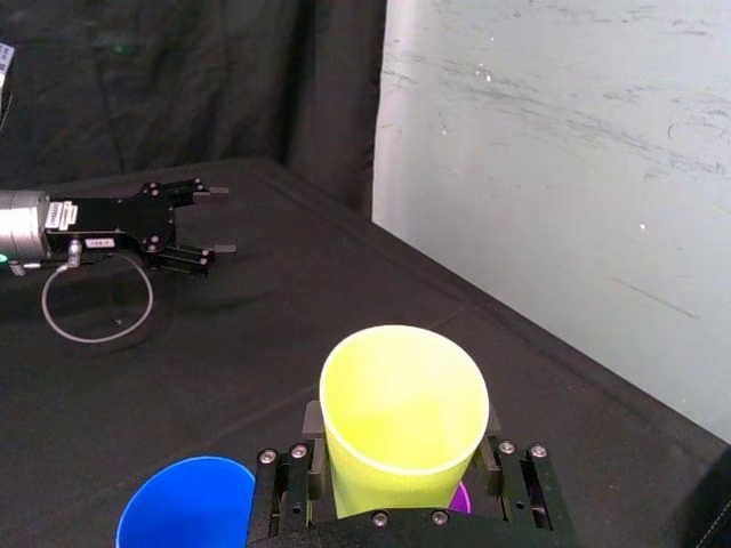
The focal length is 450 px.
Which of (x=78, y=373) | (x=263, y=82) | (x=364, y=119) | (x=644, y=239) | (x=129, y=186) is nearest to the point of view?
(x=78, y=373)

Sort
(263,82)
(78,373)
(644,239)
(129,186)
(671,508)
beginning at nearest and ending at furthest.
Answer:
1. (671,508)
2. (78,373)
3. (644,239)
4. (129,186)
5. (263,82)

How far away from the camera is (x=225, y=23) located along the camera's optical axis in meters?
0.725

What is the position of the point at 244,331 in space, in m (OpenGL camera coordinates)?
(-0.123, -0.050, -0.444)

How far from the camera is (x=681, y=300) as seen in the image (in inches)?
23.46

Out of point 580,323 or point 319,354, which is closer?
point 319,354

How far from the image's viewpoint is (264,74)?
31.58 inches

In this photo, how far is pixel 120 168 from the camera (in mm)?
757

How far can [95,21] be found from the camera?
638 millimetres

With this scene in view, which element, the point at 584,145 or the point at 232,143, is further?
the point at 232,143

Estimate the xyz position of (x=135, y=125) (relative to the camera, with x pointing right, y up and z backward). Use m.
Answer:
(-0.386, 0.257, -0.734)

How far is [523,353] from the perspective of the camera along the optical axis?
0.440 metres

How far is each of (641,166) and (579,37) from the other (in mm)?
199

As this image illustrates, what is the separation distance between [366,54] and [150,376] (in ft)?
2.242

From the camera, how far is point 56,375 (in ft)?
1.243

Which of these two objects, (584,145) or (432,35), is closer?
(584,145)

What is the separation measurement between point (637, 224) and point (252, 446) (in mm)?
574

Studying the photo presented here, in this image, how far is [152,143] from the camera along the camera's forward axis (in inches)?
30.05

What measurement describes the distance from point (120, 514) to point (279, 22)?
765 mm

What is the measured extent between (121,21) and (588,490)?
0.816m

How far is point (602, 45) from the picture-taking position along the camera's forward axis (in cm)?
59.3

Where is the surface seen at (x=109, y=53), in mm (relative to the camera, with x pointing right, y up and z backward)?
(-389, 341, -664)

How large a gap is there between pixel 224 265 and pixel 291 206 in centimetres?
19.3
